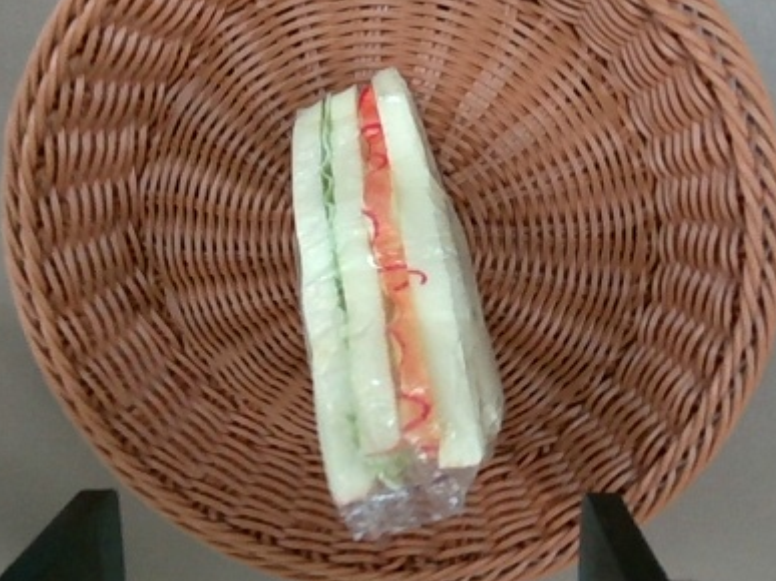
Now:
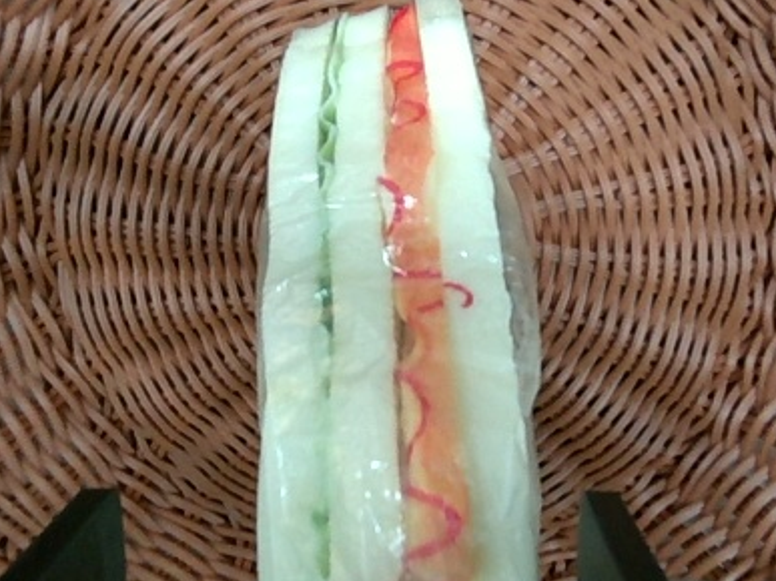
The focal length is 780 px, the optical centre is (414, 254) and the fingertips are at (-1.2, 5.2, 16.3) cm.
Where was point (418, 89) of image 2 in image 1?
[381, 144]
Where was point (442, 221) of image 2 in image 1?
[403, 232]
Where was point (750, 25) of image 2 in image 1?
[610, 53]
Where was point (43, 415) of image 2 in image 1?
[172, 392]
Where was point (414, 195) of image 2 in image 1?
[384, 218]
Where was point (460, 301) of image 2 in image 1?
[419, 280]
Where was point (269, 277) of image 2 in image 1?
[304, 282]
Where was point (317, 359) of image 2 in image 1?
[338, 327]
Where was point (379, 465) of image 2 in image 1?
[377, 382]
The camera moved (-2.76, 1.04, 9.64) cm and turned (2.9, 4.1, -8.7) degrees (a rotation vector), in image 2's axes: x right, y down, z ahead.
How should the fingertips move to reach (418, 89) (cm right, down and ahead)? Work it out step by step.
Match in image 1: (381, 144)
Lens distortion: small
With the camera's turn undone = (381, 144) rotated by (-2.9, -4.1, 8.7) degrees = (339, 176)
Shift in y = 176 − 89 = 87 px
Pixels from centre = 176 − 254 = -78 px
Depth = (focal length × move down − pixels from centre × move ahead) ÷ shift = (780 × 1.04 − (-78) × 9.64) ÷ 87 = (811.2 − (-751.92)) ÷ 87 = 1563.12 ÷ 87 = 18.0 cm
Right of the camera = (x − centre x) × depth ÷ focal length = (418 − 414) × 18.0 ÷ 780 = 0.1 cm
Down from the camera = (y − centre y) × depth ÷ focal length = (89 − 254) × 18.0 ÷ 780 = -3.8 cm
From the fingertips = (right, down, depth) − fingertips = (0.1, -3.8, 18.0) − (-1.2, 5.2, 16.3) = (1.3, -9.0, 1.7) cm
Would closing now pinch that exact spot? no
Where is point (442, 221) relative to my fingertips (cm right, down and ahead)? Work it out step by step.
Match in image 1: (403, 232)
Lens distortion: small
With the camera's turn undone = (403, 232) rotated by (-2.9, -4.1, 8.7) degrees = (348, 266)
Shift in x = 348 − 442 = -94 px
Pixels from centre = 348 − 414 = -66 px
Depth = (focal length × move right − pixels from centre × move ahead) ÷ shift = (780 × (-2.76) − (-66) × 9.64) ÷ (-94) = (-2152.8 − (-636.24)) ÷ (-94) = -1516.56 ÷ (-94) = 16.1 cm
Right of the camera = (x − centre x) × depth ÷ focal length = (442 − 414) × 16.1 ÷ 780 = 0.6 cm
Down from the camera = (y − centre y) × depth ÷ focal length = (221 − 254) × 16.1 ÷ 780 = -0.7 cm
From the fingertips = (right, down, depth) − fingertips = (0.6, -0.7, 16.1) − (-1.2, 5.2, 16.3) = (1.8, -5.9, -0.2) cm
Would closing now pinch that exact spot? no
